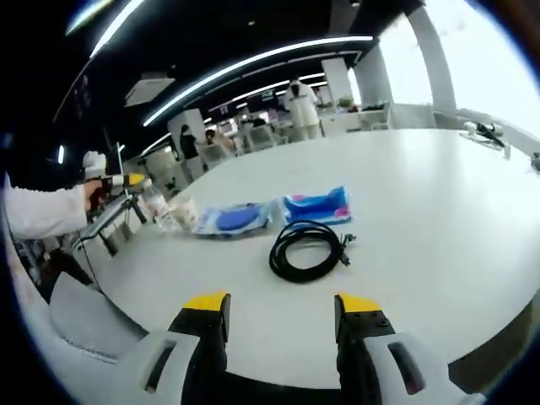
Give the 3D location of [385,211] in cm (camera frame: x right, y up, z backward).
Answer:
(20.0, -0.1, -29.3)

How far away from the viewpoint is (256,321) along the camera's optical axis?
0.616 ft

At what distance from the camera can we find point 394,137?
717mm

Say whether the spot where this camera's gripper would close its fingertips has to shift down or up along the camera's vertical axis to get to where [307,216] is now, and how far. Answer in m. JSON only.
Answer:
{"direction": "up", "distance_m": 0.045}

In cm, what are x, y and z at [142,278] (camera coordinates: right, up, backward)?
(-32.4, -16.2, -31.1)

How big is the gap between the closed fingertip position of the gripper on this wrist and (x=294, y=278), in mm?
104

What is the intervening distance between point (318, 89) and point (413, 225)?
5.659 metres

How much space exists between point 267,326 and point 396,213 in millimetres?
282

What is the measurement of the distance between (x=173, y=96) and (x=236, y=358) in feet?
15.835

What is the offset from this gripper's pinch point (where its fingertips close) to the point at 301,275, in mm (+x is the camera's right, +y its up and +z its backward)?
(19, -30, -95)

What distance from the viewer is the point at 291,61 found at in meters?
3.886

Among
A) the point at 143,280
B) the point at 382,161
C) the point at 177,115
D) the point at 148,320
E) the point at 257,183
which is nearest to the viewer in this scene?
the point at 148,320

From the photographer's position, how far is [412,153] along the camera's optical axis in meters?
0.488

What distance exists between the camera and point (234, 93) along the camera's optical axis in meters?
4.434

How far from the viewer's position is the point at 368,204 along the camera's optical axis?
32.6 cm

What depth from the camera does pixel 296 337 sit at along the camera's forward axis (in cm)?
15.8

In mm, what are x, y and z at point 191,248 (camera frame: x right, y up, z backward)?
(-200, -86, -368)

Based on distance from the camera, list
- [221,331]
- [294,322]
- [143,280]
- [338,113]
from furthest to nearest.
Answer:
[338,113], [143,280], [294,322], [221,331]

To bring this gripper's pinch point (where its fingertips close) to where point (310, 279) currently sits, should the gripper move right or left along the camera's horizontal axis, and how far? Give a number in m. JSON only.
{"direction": "right", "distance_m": 0.030}

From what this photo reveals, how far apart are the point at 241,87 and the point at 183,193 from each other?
5128 mm

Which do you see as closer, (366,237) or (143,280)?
(366,237)

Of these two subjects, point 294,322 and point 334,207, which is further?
point 334,207

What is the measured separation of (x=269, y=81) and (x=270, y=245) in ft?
18.922

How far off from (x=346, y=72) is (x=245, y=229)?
6.047 meters

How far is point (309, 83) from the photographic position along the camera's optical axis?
14.760ft

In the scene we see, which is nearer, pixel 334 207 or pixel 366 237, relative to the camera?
pixel 366 237

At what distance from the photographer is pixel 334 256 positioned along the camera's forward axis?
22.8 centimetres
